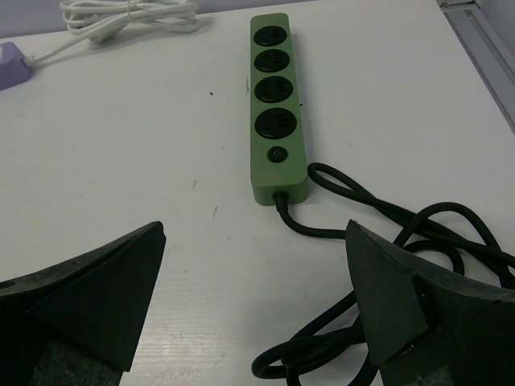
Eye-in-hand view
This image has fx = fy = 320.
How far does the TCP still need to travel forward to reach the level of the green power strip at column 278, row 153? Roughly 11.0cm ahead of the tips.
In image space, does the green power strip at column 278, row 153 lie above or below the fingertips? In the camera image, the green power strip at column 278, row 153 is above the fingertips.
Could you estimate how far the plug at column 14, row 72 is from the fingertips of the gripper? About 43.4cm.
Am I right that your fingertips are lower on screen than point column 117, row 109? Yes.
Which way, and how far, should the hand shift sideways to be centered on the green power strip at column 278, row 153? My estimate is 1.6cm to the right.
